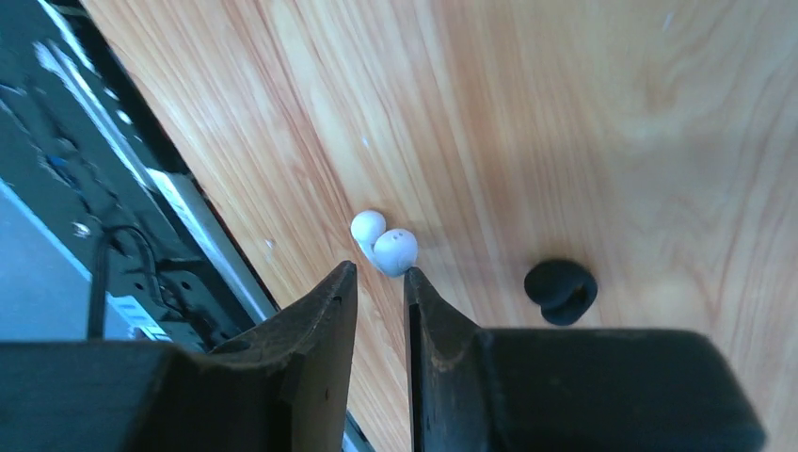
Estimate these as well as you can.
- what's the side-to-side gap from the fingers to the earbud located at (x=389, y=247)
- 4 millimetres right.
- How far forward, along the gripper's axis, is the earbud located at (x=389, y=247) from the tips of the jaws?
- 7 millimetres.
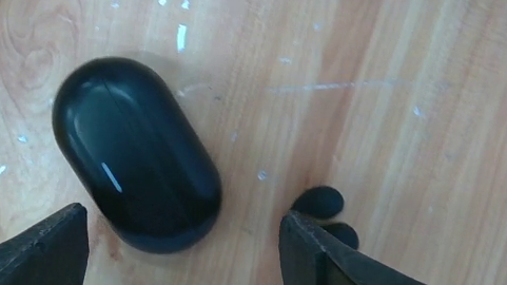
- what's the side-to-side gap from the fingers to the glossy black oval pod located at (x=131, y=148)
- 14 millimetres left.
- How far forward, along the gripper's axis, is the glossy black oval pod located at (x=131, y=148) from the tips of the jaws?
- 7 millimetres.
